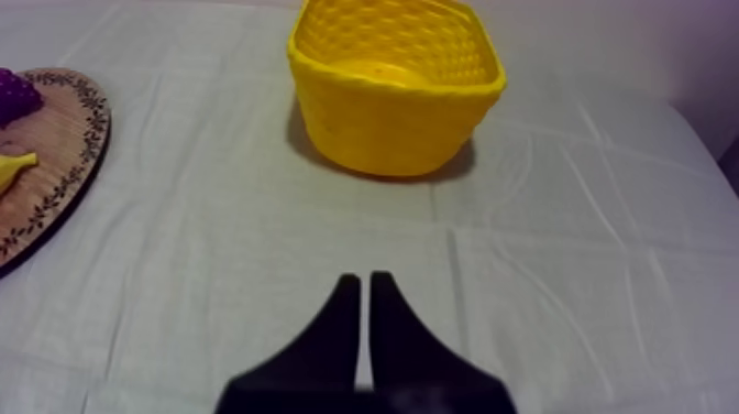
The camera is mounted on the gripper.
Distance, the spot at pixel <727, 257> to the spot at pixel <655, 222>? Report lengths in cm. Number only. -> 13.3
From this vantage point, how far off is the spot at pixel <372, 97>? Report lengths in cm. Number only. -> 29.3
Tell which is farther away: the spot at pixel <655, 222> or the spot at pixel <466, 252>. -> spot at pixel <655, 222>
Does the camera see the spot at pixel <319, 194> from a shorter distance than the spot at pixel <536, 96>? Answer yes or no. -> yes
